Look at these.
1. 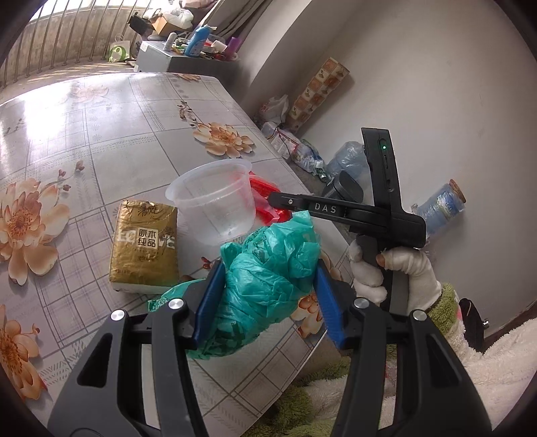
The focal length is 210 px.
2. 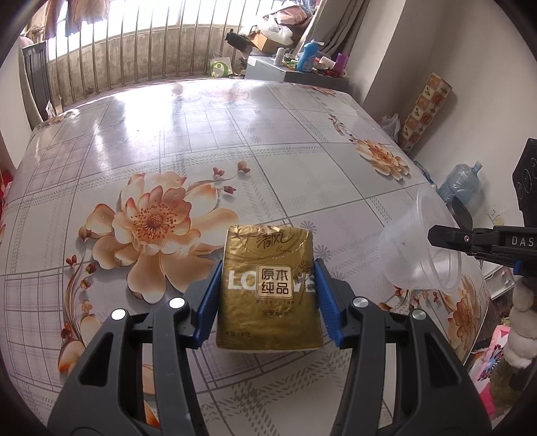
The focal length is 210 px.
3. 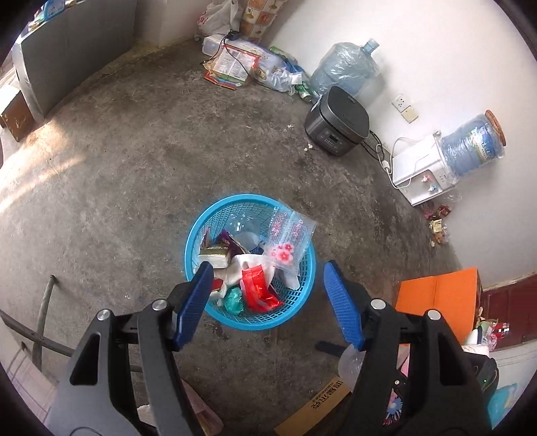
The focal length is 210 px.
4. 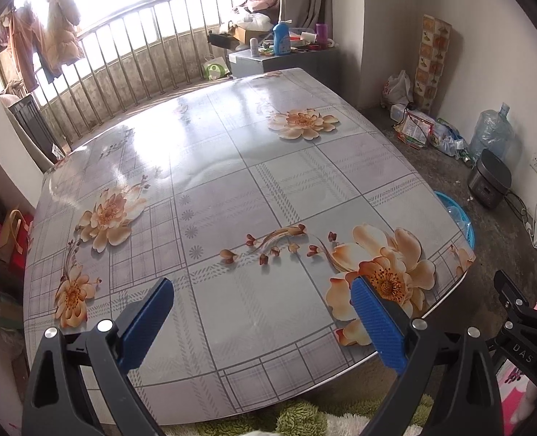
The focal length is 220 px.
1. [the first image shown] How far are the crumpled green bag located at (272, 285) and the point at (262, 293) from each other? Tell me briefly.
Around 6 mm, point to point.
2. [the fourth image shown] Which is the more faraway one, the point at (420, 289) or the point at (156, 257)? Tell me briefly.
the point at (156, 257)
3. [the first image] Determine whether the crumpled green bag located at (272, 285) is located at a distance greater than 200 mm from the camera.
No.
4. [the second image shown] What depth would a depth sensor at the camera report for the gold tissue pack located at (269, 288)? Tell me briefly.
I'd say 98 mm.
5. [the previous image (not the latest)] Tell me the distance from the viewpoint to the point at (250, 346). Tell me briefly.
I'd say 486 mm.
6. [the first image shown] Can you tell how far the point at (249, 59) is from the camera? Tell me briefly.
1129 mm.
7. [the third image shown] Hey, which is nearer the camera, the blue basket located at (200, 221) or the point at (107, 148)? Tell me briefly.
The blue basket located at (200, 221) is in front.
